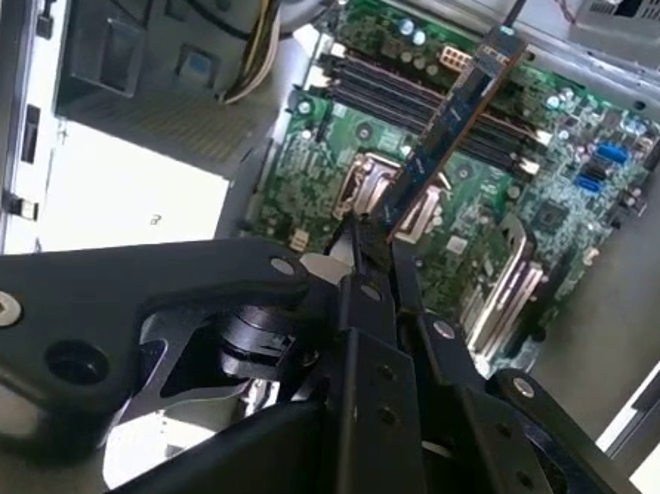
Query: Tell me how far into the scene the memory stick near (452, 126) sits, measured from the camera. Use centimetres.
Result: ~16.2 cm
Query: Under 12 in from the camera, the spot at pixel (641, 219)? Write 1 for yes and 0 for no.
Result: 0
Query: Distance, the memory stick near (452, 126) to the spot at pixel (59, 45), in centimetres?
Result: ~17.4 cm
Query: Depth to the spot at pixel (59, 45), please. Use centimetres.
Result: ~24.6 cm
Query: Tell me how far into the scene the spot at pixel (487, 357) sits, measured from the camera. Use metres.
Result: ~0.461 m
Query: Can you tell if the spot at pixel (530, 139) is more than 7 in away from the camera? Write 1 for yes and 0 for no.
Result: 1
